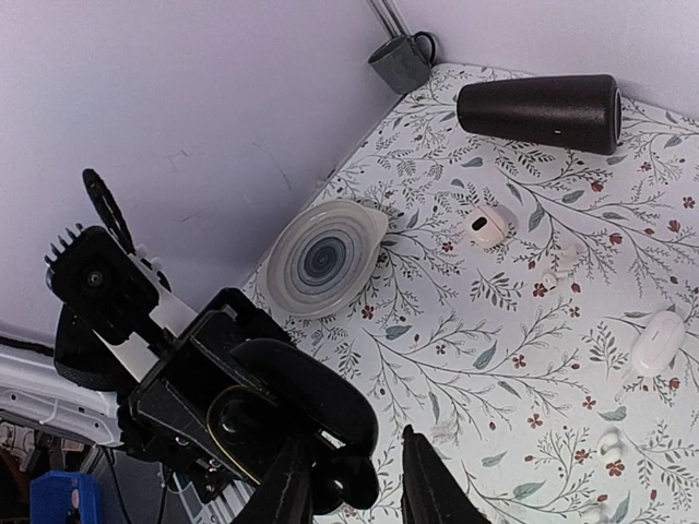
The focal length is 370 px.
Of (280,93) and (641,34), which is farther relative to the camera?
(280,93)

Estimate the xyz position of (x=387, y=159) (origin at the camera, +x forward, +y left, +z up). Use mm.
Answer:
(577, -58, 159)

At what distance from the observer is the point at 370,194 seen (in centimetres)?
55.8

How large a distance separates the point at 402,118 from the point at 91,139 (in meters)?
0.503

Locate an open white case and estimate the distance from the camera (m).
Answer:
(487,225), 0.400 m

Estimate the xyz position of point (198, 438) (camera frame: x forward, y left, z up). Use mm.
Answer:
(123, 58, -68)

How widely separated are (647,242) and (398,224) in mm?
317

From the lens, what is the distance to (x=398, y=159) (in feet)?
1.850

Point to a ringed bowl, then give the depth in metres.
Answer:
[322,259], 0.530 metres

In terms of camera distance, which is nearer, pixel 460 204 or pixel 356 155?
pixel 460 204

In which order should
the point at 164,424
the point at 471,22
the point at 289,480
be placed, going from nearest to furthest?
1. the point at 289,480
2. the point at 164,424
3. the point at 471,22

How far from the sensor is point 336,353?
1.481ft

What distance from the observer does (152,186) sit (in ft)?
1.691

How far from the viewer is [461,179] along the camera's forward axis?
480mm

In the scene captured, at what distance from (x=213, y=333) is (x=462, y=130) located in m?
0.487

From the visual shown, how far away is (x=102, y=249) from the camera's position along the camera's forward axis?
133mm

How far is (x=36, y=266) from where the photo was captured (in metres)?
0.439

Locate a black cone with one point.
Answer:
(541,111)

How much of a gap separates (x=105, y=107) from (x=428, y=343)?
531 mm

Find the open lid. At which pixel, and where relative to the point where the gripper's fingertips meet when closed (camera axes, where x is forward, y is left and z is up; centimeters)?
(317, 399), offset (-0.1, 1.0, 1.6)

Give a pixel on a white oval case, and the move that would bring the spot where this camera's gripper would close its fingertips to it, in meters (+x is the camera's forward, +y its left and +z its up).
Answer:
[659,344], offset (0.152, -0.272, -0.023)

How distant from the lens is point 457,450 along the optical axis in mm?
323
